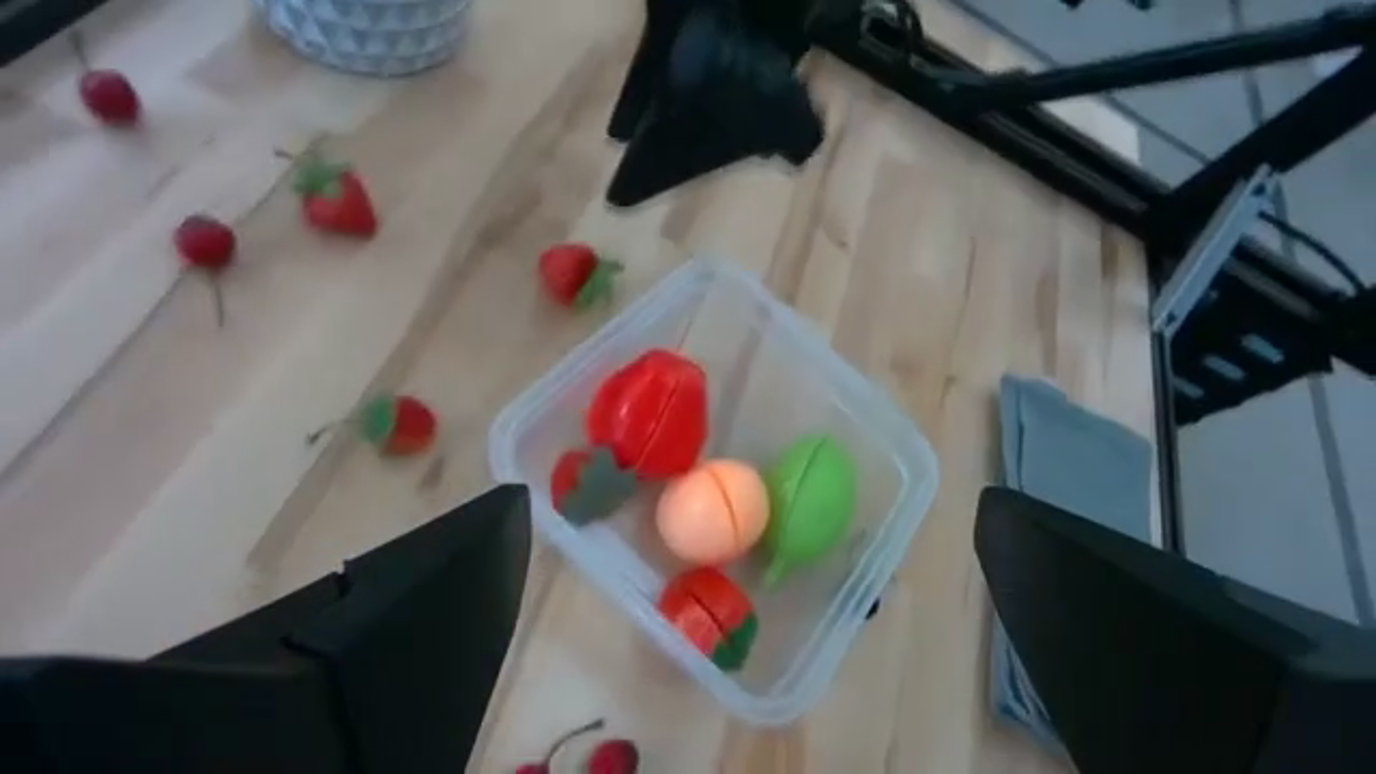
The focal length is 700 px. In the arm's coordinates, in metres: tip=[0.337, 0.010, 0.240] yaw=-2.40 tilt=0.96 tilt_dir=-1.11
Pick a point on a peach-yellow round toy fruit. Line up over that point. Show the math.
Peach-yellow round toy fruit: at (714, 502)
Where the gripper would land: (518, 711)
Gap right in the picture ≈ 0.066 m
Gap up in the picture ≈ 0.081 m
Picture right, in the arm's axes = (cos(yaw), sin(yaw)) = (cos(-2.40), sin(-2.40)) = (-0.737, -0.675)
Picture up, in the arm's axes = (-sin(yaw), cos(yaw)) = (0.675, -0.737)
Move = gap right × picture right + gap up × picture up = 0.066 × (-0.737, -0.675) + 0.081 × (0.675, -0.737) = (0.006, -0.104) m
New position = tip + move = (0.337, 0.010) + (0.006, -0.104) = (0.343, -0.094) m
Length of the move = √(0.006² + (-0.104)²) = 0.104 m
Lined up before moving (within 0.02 m)? 0.104 ≥ 0.02, so no
